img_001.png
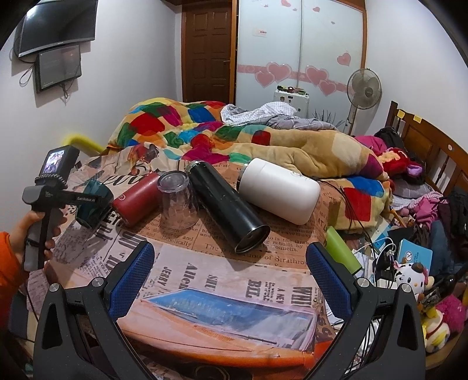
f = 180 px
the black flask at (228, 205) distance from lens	26.6 centimeters
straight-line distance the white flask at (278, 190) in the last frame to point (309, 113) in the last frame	198.3 centimeters
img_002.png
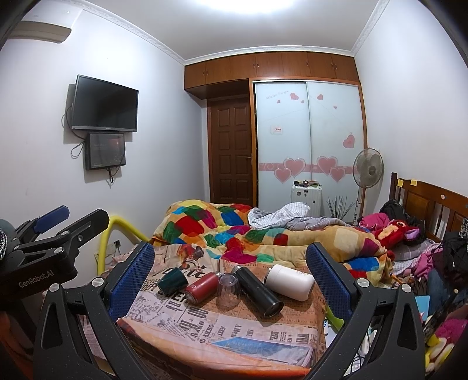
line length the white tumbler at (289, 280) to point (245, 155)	265.1 centimeters
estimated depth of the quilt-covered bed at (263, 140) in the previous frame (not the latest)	72.8 centimeters
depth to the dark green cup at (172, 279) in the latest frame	49.4 centimeters
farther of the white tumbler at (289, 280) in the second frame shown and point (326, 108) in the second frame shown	point (326, 108) in the second frame shown
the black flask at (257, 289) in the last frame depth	43.0 centimeters
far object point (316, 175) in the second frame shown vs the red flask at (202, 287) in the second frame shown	point (316, 175) in the second frame shown
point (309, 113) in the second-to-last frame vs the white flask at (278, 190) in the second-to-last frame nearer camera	the white flask at (278, 190) in the second-to-last frame
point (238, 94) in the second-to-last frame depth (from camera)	189.1 centimeters
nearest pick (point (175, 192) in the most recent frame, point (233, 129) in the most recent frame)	point (175, 192) in the most recent frame
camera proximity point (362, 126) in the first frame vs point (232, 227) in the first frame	point (232, 227) in the first frame
